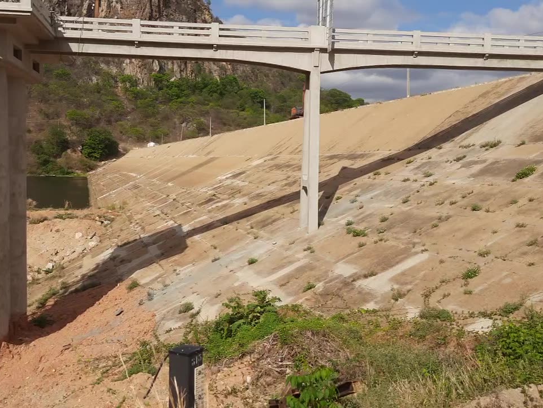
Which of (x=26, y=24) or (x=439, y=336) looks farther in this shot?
(x=26, y=24)

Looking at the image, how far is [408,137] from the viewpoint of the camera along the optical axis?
24.4 metres

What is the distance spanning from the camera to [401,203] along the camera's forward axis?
17.2 m

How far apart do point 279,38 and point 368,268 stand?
7511 millimetres

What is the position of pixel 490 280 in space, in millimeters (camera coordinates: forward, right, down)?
(10863, 4265, 1481)

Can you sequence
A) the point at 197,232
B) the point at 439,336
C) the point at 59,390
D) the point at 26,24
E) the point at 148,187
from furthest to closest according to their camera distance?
the point at 148,187, the point at 197,232, the point at 26,24, the point at 59,390, the point at 439,336

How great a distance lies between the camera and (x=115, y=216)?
104ft

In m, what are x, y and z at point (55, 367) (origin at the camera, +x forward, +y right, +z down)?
(12.10, -4.78, 3.61)

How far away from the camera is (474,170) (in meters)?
17.8

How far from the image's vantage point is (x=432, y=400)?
6665 millimetres

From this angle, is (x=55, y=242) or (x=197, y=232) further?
(x=55, y=242)

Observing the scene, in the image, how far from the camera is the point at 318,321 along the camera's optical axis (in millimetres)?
9923

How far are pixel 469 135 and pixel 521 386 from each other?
16222 mm

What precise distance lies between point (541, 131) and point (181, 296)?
12819 mm

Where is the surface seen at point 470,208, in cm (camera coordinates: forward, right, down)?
(1489, 532, 11)

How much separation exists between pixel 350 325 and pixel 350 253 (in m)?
4.89

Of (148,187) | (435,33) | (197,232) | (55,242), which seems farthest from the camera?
(148,187)

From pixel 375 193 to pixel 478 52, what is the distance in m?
5.59

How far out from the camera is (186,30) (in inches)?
637

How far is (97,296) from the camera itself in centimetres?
1710

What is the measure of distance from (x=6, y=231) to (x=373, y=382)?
9670 mm

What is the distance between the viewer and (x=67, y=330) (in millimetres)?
14615

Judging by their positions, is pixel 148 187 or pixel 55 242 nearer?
pixel 55 242
